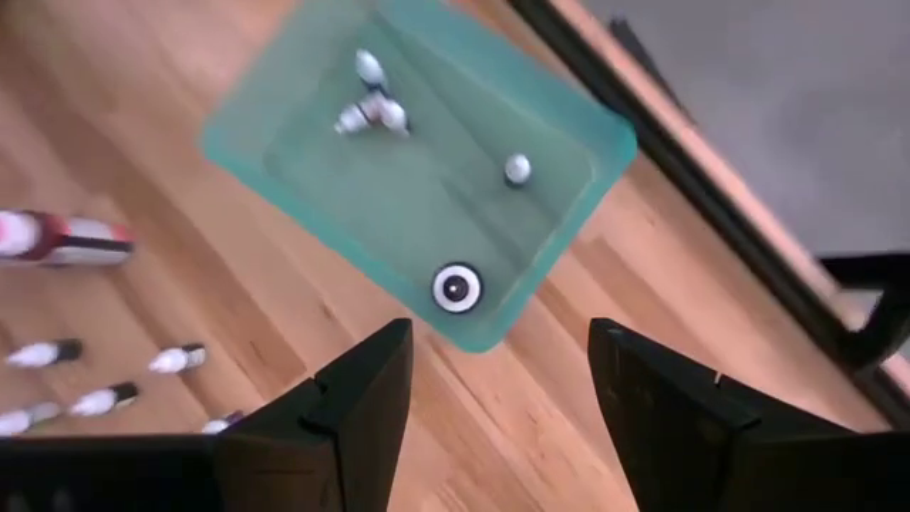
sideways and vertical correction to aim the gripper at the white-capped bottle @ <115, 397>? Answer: Left 0.275 meters, down 0.168 meters.
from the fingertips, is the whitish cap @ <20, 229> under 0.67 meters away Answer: Yes.
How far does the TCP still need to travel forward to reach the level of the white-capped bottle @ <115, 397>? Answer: 0.194 meters.
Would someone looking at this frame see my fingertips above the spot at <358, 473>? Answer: Yes.
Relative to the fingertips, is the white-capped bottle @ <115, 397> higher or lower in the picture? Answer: Lower.
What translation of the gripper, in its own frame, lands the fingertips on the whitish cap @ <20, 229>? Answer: Left 0.294 meters, down 0.031 meters, forward 0.185 meters.
